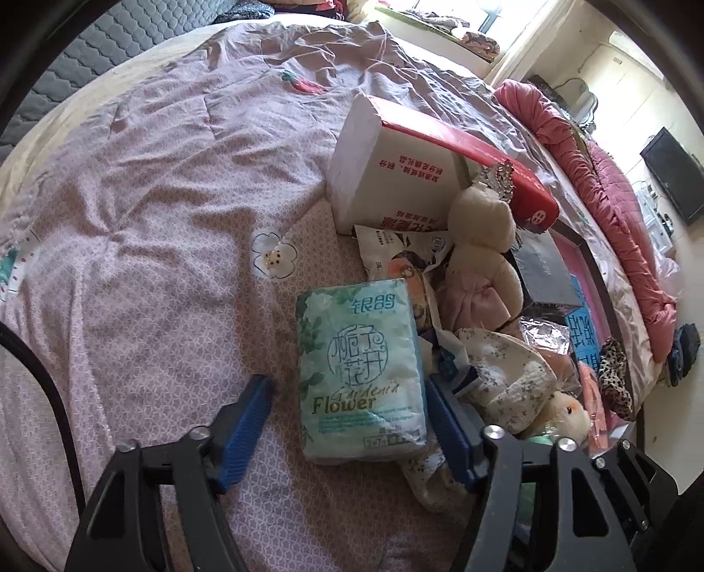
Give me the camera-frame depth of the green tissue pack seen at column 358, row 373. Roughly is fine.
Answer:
That's 10 centimetres.
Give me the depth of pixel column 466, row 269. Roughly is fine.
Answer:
That's 13 centimetres.
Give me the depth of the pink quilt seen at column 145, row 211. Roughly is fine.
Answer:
That's 13 centimetres.
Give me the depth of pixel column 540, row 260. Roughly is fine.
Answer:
That's 15 centimetres.
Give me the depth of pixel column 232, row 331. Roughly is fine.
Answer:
That's 12 centimetres.
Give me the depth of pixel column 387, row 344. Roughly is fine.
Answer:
That's 11 centimetres.
